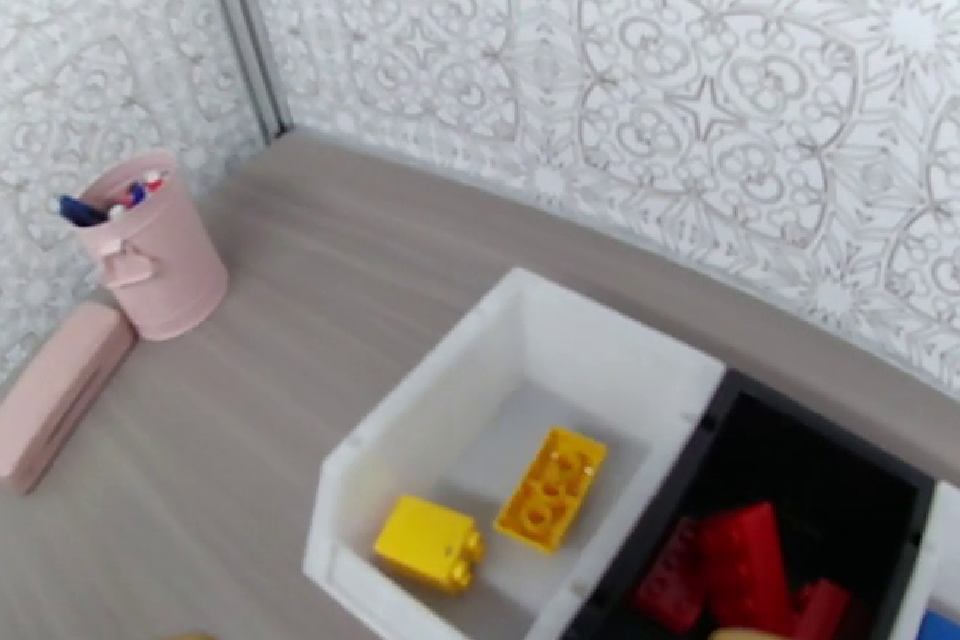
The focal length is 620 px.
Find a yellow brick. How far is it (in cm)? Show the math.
Position in the image: (430, 542)
Endpoints: (385, 525), (476, 562)
Size in the image = √((476 - 385)² + (562 - 525)²) = 98 px
Actual size ≈ 4.7 cm
Distance from the camera = focal length × actual size / size in the image = 620 × 4.7 / 98 = 29.7 cm
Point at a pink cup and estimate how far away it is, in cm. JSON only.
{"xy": [161, 267], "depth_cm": 38.4}
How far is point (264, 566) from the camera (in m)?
0.311
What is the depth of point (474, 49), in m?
0.428
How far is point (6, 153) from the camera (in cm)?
41.2
